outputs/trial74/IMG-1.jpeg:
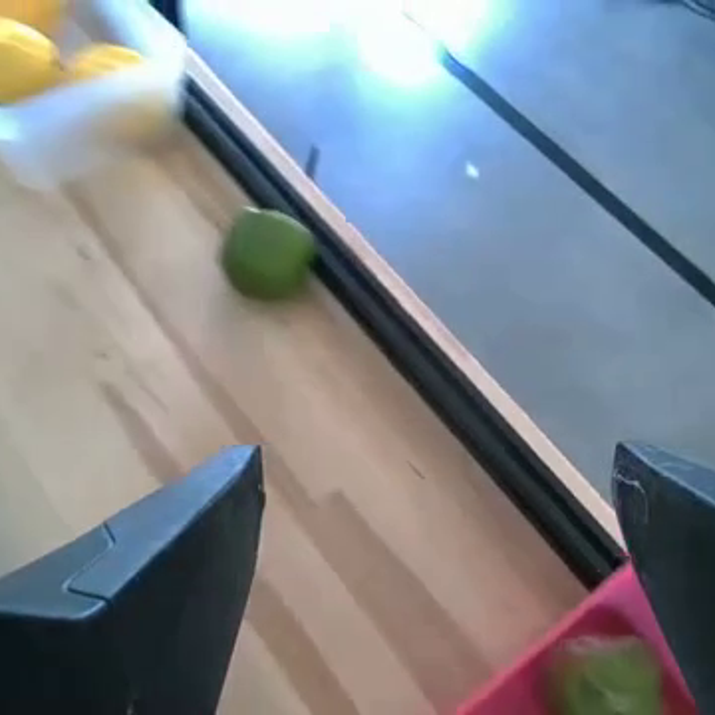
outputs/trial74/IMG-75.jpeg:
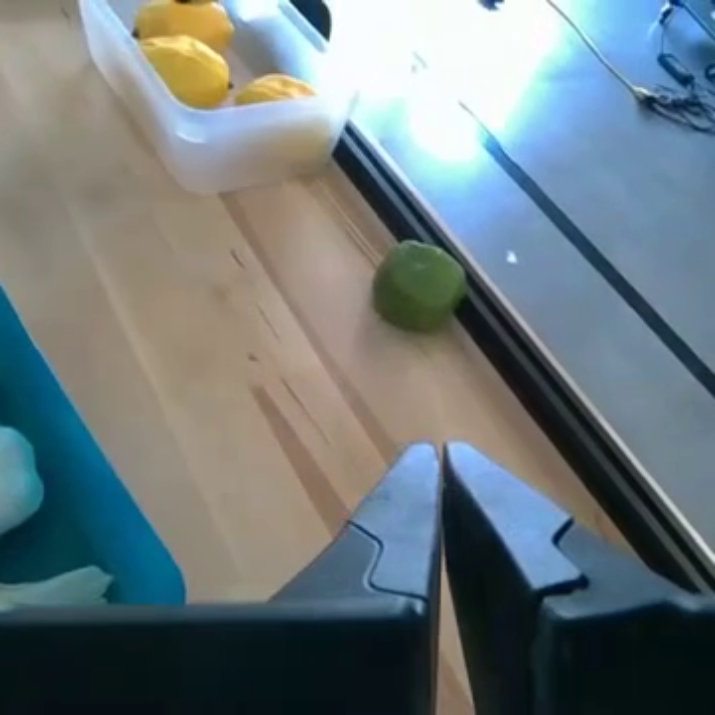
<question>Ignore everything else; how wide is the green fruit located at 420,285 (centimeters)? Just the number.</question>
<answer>5.1</answer>
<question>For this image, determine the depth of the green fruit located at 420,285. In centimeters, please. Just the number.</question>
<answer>36.0</answer>
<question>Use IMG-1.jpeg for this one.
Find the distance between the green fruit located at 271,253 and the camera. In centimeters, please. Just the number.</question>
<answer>35.4</answer>
